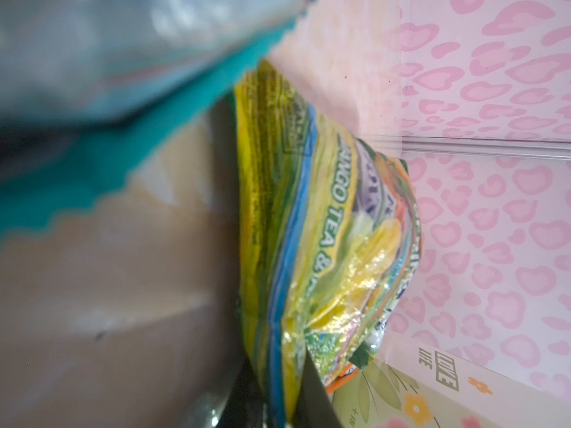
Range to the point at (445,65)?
15.9 inches.
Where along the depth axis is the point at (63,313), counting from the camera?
1.5 inches.
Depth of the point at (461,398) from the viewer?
11.3 inches.
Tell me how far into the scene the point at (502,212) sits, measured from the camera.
25.5 inches.
